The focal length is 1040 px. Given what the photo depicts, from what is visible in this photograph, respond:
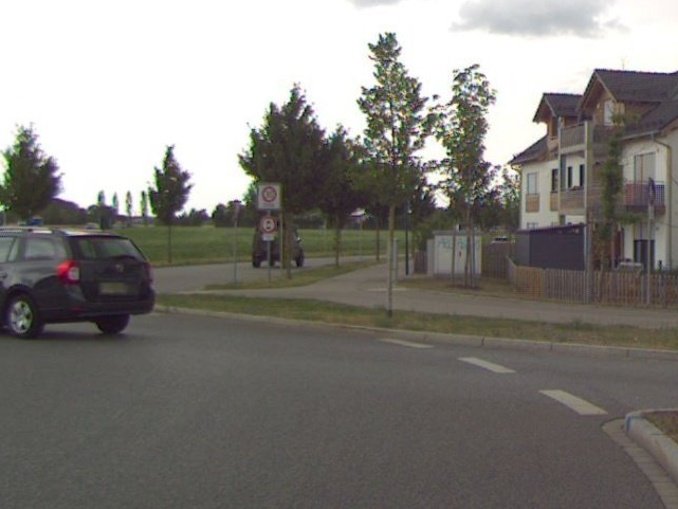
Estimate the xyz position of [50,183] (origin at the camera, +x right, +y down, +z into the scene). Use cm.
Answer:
(-1179, -290, 4795)

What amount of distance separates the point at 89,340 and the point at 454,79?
862 inches

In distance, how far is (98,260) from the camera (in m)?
15.3

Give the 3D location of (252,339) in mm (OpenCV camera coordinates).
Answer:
(-1094, 1090, 14625)

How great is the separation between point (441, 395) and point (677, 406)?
228cm

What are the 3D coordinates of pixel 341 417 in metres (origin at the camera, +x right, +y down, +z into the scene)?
(0.04, 1.22, 8.34)

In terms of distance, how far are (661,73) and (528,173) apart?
14466 mm

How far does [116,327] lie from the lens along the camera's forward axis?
54.8 feet

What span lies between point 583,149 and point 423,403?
129 feet

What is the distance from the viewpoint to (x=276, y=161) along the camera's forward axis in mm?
37881

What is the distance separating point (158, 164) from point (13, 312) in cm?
4432

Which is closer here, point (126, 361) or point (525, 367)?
point (525, 367)

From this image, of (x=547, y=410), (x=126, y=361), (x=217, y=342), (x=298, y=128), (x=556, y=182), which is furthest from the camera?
(x=556, y=182)

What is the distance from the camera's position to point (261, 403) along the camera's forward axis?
896 centimetres

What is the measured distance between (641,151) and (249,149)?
17.0 meters

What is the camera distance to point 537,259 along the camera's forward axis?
36.6 metres

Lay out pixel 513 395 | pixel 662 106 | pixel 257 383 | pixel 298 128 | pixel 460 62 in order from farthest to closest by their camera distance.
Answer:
1. pixel 662 106
2. pixel 298 128
3. pixel 460 62
4. pixel 257 383
5. pixel 513 395

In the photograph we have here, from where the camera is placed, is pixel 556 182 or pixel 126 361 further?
pixel 556 182

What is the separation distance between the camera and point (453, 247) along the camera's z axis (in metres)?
38.9

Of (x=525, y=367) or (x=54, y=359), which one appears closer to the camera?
(x=525, y=367)

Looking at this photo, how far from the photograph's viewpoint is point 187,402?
30.0ft

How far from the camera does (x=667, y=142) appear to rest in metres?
41.7

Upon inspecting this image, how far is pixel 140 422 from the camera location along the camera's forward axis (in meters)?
8.30
